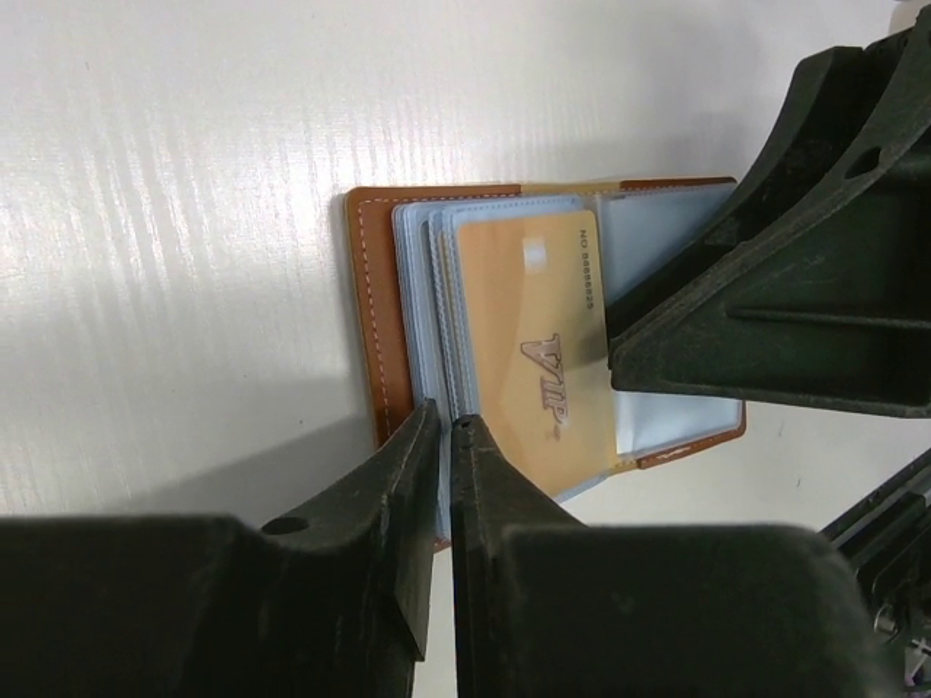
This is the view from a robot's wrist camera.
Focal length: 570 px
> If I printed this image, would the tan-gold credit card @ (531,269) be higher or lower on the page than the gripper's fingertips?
Higher.
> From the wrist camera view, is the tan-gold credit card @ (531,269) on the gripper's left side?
No.
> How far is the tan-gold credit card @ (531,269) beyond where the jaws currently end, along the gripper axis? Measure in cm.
4.4
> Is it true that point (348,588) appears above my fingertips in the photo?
No.
